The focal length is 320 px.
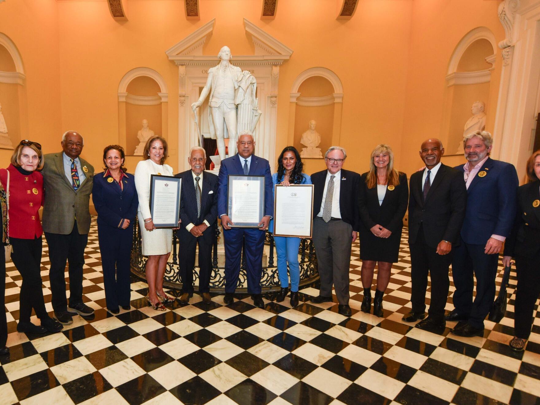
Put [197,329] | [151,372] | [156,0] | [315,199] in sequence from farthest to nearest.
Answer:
[156,0] > [315,199] > [197,329] > [151,372]

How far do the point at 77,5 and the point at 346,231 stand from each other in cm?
1071

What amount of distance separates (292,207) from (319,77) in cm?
817

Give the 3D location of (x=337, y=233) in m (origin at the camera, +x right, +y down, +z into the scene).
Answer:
(0.67, 0.32, 3.35)

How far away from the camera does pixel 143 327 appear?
2854 mm

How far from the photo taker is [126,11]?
30.3 ft

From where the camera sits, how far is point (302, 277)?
171 inches

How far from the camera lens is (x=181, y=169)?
31.7 ft

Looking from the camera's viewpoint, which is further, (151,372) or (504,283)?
(504,283)

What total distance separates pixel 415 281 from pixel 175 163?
8.18m

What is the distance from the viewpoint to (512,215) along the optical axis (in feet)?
9.43

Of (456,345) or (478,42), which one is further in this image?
(478,42)

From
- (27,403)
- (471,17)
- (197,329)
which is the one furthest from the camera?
(471,17)

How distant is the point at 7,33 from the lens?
22.1 ft

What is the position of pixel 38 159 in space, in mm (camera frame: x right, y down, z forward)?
(-1873, -351, 2393)

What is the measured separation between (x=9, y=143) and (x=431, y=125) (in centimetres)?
1072

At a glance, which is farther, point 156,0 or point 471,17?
point 156,0

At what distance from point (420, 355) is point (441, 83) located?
25.7 ft

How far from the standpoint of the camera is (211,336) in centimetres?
278

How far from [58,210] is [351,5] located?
31.6 feet

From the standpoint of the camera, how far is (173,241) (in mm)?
4042

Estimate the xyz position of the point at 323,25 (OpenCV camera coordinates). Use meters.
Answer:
(1.52, -5.22, 9.68)

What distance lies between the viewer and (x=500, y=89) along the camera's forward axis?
6368 mm
